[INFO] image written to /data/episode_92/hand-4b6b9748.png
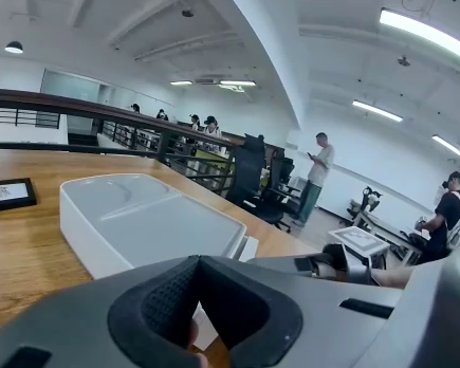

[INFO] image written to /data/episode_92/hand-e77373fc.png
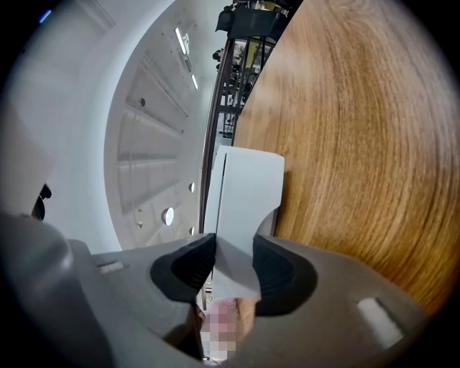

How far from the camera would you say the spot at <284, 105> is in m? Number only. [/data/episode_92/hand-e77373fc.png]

0.14

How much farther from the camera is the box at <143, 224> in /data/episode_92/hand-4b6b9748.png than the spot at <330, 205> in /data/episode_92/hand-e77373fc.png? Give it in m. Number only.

0.12

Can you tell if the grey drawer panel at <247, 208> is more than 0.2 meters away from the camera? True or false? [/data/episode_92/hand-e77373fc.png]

False

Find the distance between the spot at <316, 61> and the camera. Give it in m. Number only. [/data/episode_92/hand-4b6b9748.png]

3.45

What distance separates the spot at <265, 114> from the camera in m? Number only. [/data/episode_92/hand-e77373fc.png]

0.22

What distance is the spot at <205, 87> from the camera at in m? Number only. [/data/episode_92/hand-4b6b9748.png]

6.10

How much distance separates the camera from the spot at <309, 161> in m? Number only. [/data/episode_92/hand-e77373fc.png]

0.09

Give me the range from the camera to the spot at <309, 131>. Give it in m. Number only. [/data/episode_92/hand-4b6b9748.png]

5.31

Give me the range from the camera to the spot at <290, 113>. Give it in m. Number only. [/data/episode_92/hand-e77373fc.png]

0.12

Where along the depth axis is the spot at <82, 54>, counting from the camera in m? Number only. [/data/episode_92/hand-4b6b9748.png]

2.94

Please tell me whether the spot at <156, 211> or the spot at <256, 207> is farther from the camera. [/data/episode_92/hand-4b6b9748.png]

spot at <256, 207>

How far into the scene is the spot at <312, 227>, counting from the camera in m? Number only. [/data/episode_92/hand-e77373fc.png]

0.08

